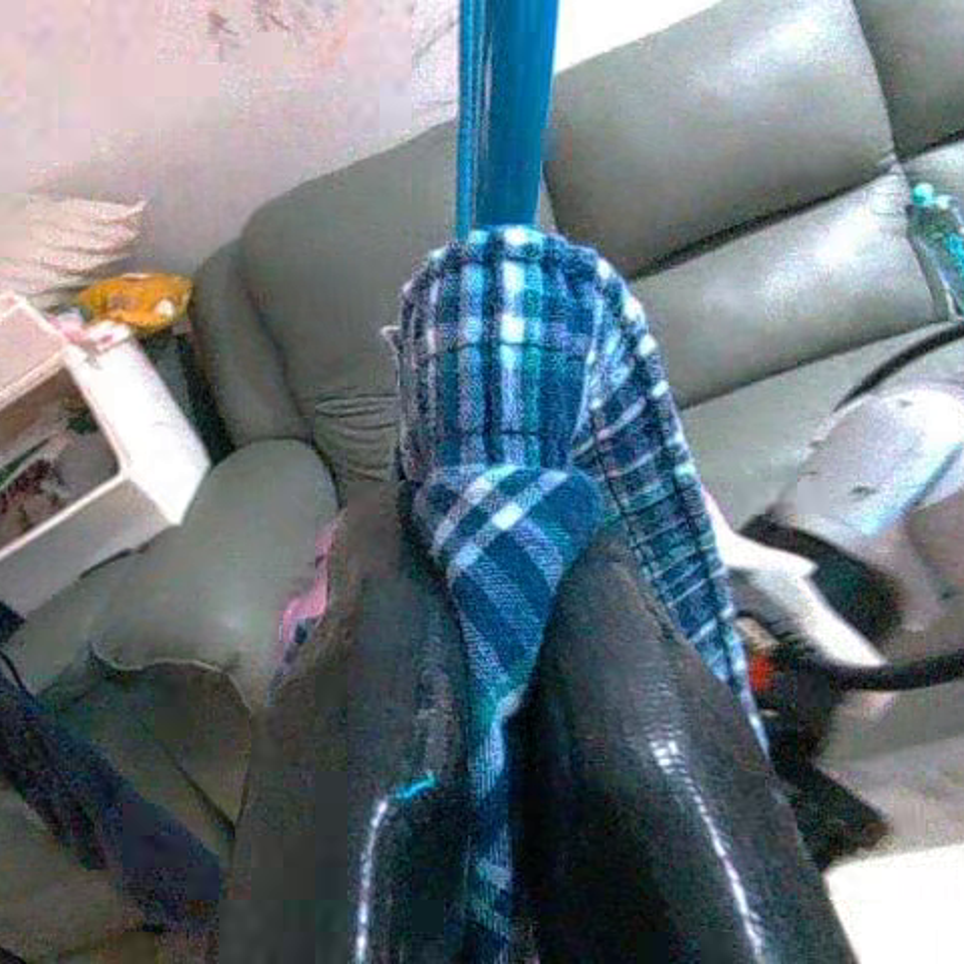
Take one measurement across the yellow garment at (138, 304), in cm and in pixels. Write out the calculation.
Physical size ≈ 18.2 cm
Opposite edges: (77, 304), (187, 304)
Apparent size = 187 − 77 = 110 px
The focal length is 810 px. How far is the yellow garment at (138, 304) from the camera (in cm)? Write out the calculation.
Depth = focal length × physical size / apparent size = 810 × 18.2 / 110 = 134.0 cm
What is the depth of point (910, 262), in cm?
116.3
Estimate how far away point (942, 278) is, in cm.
114.2
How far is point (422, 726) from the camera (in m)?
0.056
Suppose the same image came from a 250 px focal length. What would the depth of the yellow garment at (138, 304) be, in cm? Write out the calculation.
Depth = focal length × physical size / apparent size = 250 × 18.2 / 110 = 41.4 cm
